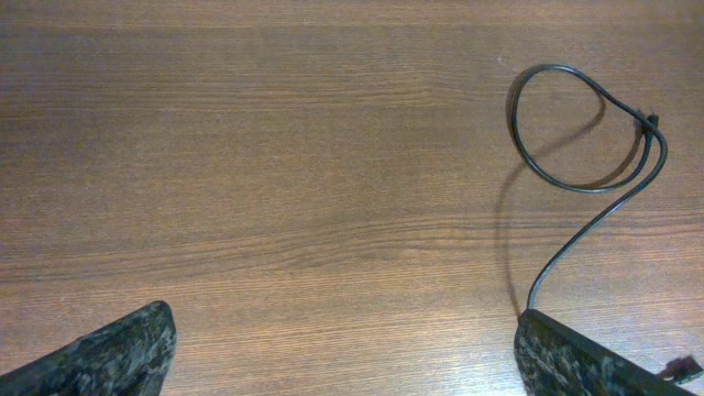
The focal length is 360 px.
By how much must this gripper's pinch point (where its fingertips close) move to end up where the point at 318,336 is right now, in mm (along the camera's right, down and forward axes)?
(-32, 98, 246)

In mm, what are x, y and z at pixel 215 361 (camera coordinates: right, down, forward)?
(-127, 150, 327)

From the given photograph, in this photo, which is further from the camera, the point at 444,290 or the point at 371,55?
the point at 371,55

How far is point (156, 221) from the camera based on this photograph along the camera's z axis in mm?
350

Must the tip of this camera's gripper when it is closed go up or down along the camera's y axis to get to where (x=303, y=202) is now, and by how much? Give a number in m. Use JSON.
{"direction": "up", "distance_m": 0.029}

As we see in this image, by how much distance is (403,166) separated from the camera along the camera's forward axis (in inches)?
15.29

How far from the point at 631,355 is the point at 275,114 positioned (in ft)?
1.48

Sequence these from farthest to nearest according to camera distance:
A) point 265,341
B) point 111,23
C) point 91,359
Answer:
point 111,23
point 265,341
point 91,359

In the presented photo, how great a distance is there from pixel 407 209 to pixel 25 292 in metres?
0.37

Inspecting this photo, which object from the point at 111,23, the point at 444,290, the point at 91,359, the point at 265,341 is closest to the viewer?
the point at 91,359

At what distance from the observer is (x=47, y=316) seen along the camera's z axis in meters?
0.32

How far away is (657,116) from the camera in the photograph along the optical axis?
17.12 inches

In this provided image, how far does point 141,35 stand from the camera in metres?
0.39

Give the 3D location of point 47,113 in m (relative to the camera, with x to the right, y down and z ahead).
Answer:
(-0.313, -0.087, 0.363)

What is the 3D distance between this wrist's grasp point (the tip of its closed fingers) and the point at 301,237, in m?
0.27

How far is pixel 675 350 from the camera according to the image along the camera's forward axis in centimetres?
37.3

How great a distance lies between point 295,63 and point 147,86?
0.16 m

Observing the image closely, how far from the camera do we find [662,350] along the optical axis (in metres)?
0.37

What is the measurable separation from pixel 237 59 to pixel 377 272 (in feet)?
0.91

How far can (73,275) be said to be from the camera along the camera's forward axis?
0.33 meters

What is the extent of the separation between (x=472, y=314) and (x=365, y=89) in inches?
10.49

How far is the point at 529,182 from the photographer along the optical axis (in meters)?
0.40

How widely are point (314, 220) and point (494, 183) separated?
0.664 feet

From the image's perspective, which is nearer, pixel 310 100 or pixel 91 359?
pixel 91 359

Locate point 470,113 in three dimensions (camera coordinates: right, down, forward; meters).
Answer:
(0.135, -0.098, 0.411)

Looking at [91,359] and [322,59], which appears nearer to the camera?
[91,359]

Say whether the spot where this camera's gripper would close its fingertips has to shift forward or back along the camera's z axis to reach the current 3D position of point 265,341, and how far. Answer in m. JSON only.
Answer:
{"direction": "forward", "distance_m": 0.240}
